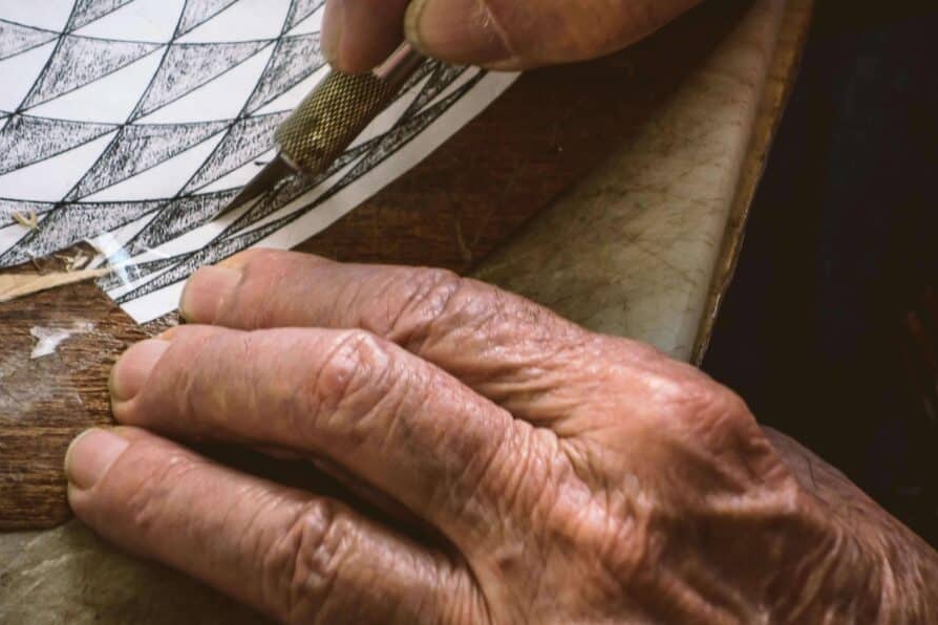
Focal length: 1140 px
The estimated depth of the carving tool at pixel (332,121) from the camera is 20.5 cm.
The carving tool at pixel (332,121) measures 1.2 cm across.
